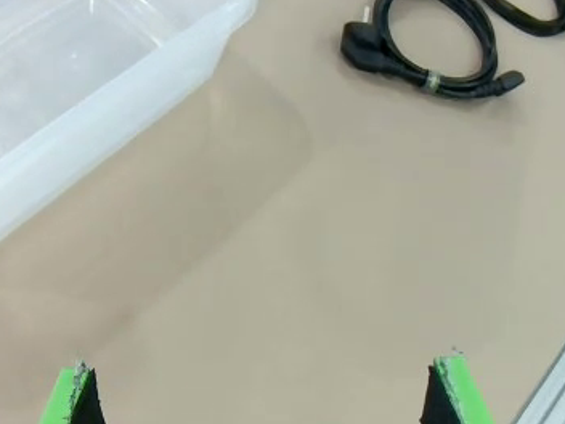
Question: The bin at (10, 55) — depth in millimetres? Reply in plain English.
Answer: The distance from the camera to the bin at (10, 55) is 442 mm.

Question: What's the depth to the spot at (66, 82) in millimetres? Reply in plain English.
Answer: From the viewpoint of this photo, the spot at (66, 82) is 445 mm away.

Question: In this image, which is closer: the spot at (177, 405) or the spot at (455, 158)? Reply in plain English.
Answer: Of the spot at (177, 405) and the spot at (455, 158), the shallower in depth is the spot at (177, 405).

Question: What's the depth to the spot at (350, 411) in millimetres? Reply in plain English.
Answer: The distance from the camera to the spot at (350, 411) comes out to 402 mm.

Question: Depth-wise, the spot at (450, 134) or the spot at (40, 87): which comes first? Reply in plain English.
Answer: Of the spot at (450, 134) and the spot at (40, 87), the camera is closer to the spot at (40, 87).

Question: How far off is the spot at (191, 240) from whoever took this picture in millimetres? Reply in plain English.
Answer: In camera coordinates, the spot at (191, 240) has a depth of 425 mm.

Question: Find the real distance, not the image one, between the bin at (10, 55) and the spot at (350, 411). Report lengths in millimetres. Reply in plain English.
Answer: The segment joining the bin at (10, 55) and the spot at (350, 411) has a length of 396 mm.

